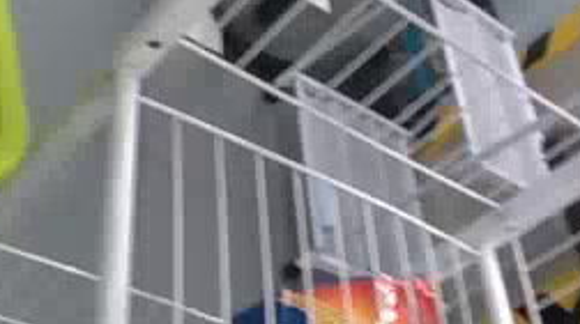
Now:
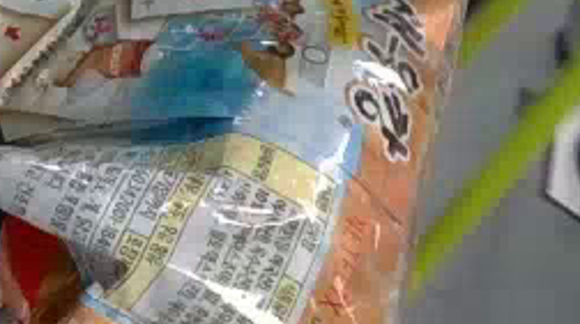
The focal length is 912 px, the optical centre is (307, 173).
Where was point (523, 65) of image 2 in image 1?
out of view
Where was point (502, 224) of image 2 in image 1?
hidden
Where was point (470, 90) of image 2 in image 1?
out of view
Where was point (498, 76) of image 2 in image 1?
out of view
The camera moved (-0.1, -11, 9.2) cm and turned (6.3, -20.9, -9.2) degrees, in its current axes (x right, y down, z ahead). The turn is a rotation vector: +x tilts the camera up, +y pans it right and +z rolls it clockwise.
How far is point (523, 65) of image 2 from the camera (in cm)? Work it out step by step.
Match in image 1: out of view, so can't triangulate
Depth ≈ 217.4 cm
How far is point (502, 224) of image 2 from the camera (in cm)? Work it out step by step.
Match in image 1: hidden, so can't triangulate
Depth ≈ 185.3 cm
